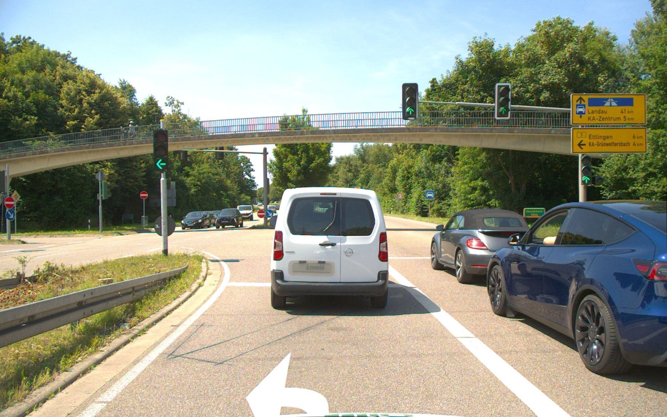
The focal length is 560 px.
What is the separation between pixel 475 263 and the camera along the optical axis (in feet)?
36.5

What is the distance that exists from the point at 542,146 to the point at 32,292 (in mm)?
30913

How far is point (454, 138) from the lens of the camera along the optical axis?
35.6 meters

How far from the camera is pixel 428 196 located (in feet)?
183

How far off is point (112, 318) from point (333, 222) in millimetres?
3104

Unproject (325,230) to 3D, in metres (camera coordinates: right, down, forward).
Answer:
(-0.19, 0.35, 7.95)

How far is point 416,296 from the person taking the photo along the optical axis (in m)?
9.69

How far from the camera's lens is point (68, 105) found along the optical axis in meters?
56.4

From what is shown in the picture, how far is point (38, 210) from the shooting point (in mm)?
50690

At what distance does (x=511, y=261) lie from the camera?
25.0ft

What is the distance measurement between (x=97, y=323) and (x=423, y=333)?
13.0 feet

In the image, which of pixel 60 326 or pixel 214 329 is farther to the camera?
pixel 214 329

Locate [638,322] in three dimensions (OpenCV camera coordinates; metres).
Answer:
(2.54, 0.95, 4.75)

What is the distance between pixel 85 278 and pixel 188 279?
2.09 metres

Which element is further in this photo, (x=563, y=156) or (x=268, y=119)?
(x=563, y=156)

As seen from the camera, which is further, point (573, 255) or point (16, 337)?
point (573, 255)

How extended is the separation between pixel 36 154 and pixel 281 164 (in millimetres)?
18913

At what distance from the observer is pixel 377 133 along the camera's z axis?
3680 centimetres

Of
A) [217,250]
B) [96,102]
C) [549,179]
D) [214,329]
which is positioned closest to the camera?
[214,329]

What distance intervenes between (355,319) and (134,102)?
73488 millimetres

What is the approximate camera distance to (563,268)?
620cm

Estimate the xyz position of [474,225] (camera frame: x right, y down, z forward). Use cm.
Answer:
(281, 40, 1167)

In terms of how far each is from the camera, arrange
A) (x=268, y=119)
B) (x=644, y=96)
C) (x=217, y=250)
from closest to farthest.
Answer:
(x=217, y=250) → (x=644, y=96) → (x=268, y=119)
